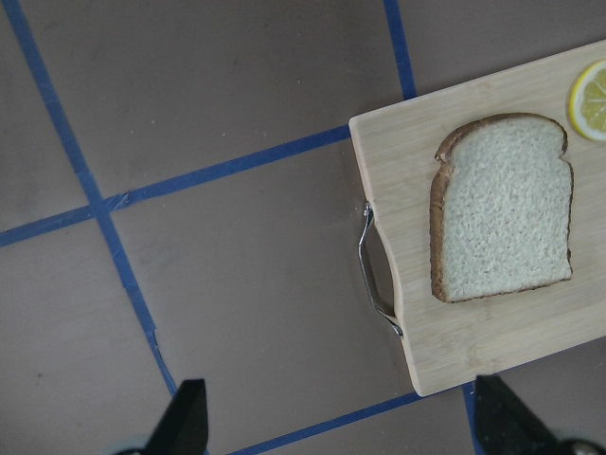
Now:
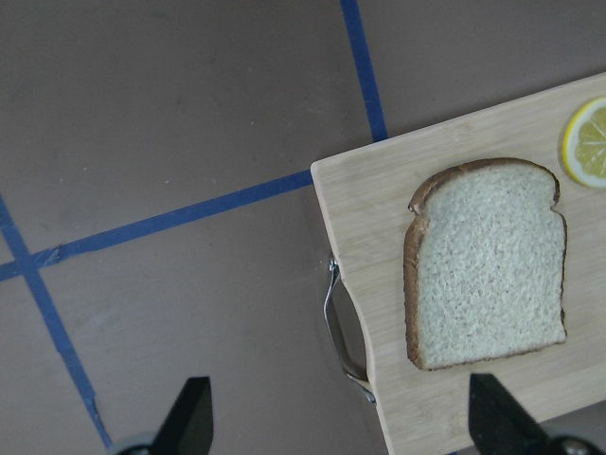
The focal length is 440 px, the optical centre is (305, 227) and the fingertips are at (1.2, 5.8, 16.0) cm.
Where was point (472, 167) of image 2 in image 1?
[492, 119]
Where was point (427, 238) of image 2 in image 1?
[452, 183]
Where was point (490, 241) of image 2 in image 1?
[506, 186]
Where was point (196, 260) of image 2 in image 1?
[247, 205]
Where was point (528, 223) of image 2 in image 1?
[540, 170]
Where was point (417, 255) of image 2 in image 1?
[443, 198]
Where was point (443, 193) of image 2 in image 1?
[466, 143]
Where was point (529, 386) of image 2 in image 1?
[538, 321]
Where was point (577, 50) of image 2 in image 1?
[582, 20]
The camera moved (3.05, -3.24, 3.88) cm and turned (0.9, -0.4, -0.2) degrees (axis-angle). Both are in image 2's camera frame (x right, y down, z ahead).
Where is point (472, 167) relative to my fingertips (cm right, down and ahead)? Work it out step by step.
In image 1: (492, 119)
Lens distortion: small
Corrected for the turn = (492, 119) rotated by (-0.9, 0.4, 0.2) degrees = (495, 127)
Parallax in y = 127 − 167 = -40 px
Pixels from centre = 127 − 227 = -100 px
Depth = (focal length × move down − pixels from centre × move ahead) / parallax = (440 × (-3.24) − (-100) × 3.88) / (-40) = (-1425.6 − (-388)) / (-40) = -1037.6 / (-40) = 25.9 cm
Right of the camera = (x − centre x) × depth / focal length = (472 − 305) × 25.9 / 440 = 9.8 cm
Down from the camera = (y − centre y) × depth / focal length = (167 − 227) × 25.9 / 440 = -3.5 cm
Offset = (right, down, depth) − fingertips = (9.8, -3.5, 25.9) − (1.2, 5.8, 16.0) = (8.6, -9.3, 9.9) cm
Between the fingers? no
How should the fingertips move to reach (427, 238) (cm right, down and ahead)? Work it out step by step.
In image 1: (452, 183)
Lens distortion: small
Corrected for the turn = (452, 183) rotated by (-0.9, 0.4, 0.2) degrees = (455, 190)
Parallax in y = 190 − 238 = -48 px
Pixels from centre = 190 − 227 = -37 px
Depth = (focal length × move down − pixels from centre × move ahead) / parallax = (440 × (-3.24) − (-37) × 3.88) / (-48) = (-1425.6 − (-143.56)) / (-48) = -1282.04 / (-48) = 26.7 cm
Right of the camera = (x − centre x) × depth / focal length = (427 − 305) × 26.7 / 440 = 7.4 cm
Down from the camera = (y − centre y) × depth / focal length = (238 − 227) × 26.7 / 440 = 0.7 cm
Offset = (right, down, depth) − fingertips = (7.4, 0.7, 26.7) − (1.2, 5.8, 16.0) = (6.2, -5.1, 10.7) cm
Between the fingers? no
